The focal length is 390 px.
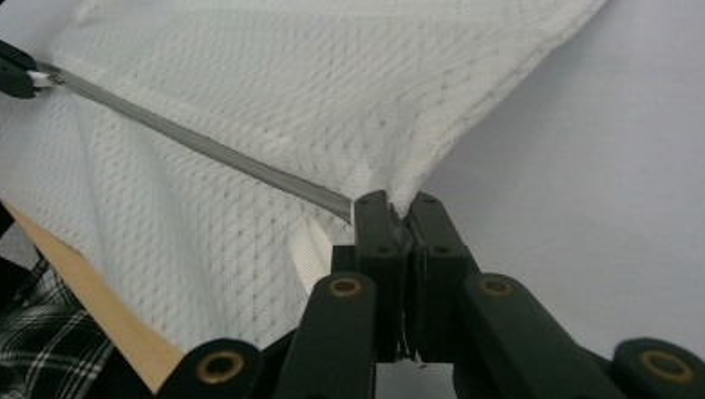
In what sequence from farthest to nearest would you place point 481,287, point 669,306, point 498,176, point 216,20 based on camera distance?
point 216,20, point 498,176, point 669,306, point 481,287

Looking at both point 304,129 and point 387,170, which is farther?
point 304,129

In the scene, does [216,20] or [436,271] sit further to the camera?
[216,20]

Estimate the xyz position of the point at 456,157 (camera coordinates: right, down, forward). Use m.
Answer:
(0.045, -0.018, 0.168)

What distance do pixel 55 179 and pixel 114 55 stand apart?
9.5 centimetres

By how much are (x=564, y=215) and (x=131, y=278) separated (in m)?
0.193

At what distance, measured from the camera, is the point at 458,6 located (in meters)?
0.194

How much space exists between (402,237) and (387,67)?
0.113 m

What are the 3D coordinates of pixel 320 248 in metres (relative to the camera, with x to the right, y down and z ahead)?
(-0.010, 0.016, 0.132)

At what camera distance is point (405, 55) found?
0.178 m

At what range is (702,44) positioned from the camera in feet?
0.481

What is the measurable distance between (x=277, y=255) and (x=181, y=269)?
0.055m

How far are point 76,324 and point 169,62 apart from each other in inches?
8.19

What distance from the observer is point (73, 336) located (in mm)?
287

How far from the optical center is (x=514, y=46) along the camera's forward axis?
0.472ft

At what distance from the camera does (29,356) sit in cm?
27.6

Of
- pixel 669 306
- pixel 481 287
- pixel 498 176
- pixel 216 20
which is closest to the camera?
pixel 481 287

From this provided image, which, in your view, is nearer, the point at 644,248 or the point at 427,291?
the point at 427,291

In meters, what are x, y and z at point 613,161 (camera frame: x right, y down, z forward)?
(0.098, -0.014, 0.144)

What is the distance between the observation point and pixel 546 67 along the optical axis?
169 mm

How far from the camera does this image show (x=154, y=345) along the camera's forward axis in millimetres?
196

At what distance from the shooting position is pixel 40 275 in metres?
0.382

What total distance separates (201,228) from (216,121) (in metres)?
0.059
